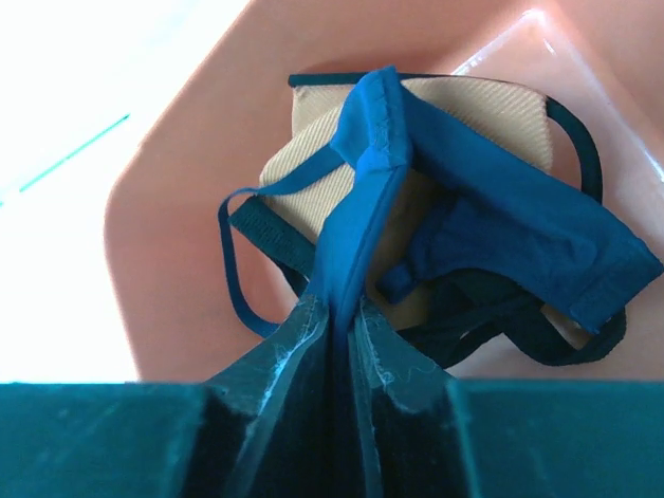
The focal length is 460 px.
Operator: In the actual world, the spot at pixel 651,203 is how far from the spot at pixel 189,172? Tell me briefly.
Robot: Around 22.0 cm.
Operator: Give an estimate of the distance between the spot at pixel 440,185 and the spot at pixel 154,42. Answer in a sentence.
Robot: It comes to 31.3 cm.
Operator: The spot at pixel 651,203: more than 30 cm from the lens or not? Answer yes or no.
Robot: no
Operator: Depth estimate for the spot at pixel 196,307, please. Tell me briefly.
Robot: 26.5 cm from the camera.
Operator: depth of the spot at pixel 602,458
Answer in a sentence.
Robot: It's 3.0 cm away.
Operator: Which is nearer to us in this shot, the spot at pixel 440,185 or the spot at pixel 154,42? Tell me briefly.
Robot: The spot at pixel 440,185.
